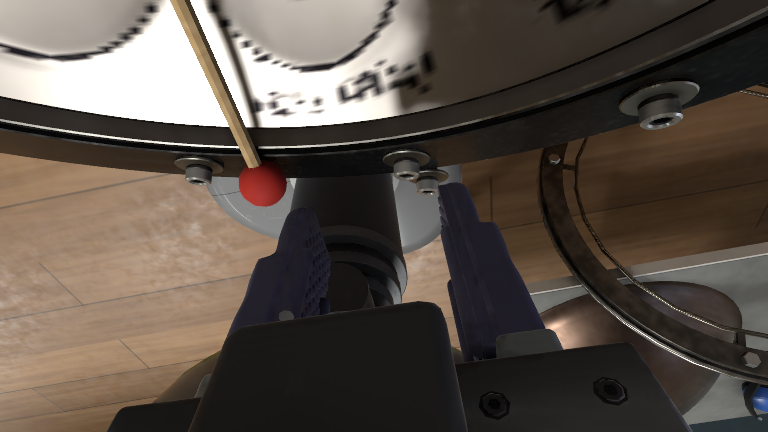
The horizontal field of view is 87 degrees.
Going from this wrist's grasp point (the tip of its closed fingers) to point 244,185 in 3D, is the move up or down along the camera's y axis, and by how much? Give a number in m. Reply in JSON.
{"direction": "up", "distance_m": 0.025}

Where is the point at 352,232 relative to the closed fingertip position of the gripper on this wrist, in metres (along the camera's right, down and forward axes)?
(-0.035, 0.015, 0.300)

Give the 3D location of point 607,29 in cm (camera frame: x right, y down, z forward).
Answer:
(10.7, -8.9, 19.3)

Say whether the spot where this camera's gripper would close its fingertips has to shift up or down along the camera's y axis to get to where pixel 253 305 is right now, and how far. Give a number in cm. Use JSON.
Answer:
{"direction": "down", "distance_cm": 2.0}

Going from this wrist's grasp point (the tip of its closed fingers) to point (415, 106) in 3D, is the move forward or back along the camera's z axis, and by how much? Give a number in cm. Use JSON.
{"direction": "forward", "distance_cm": 10.1}

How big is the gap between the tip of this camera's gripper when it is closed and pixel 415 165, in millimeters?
127

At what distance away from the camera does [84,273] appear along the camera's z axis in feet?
3.857

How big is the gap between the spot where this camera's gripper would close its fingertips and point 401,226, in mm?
643

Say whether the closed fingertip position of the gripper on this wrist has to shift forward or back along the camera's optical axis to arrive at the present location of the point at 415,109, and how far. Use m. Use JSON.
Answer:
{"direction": "forward", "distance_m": 0.101}

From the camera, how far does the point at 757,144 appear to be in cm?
104.3

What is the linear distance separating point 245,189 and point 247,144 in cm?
3.1

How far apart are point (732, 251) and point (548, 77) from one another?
0.711 metres

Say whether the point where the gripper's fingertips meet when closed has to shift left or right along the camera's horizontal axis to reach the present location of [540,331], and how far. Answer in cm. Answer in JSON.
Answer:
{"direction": "right", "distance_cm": 3.4}

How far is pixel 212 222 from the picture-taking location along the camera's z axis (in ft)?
3.573

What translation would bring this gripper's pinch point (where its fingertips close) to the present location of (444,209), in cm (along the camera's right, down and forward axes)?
(2.1, -0.6, -2.4)

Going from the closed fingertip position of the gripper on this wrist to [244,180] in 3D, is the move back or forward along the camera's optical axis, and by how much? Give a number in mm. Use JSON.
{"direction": "forward", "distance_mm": 118}

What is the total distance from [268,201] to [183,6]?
0.410ft

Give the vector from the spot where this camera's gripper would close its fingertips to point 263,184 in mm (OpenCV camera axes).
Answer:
(-81, -25, 117)

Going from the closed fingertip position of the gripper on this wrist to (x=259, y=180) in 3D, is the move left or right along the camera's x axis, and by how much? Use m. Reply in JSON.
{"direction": "left", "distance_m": 0.084}

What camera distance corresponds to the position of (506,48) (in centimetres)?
22.1
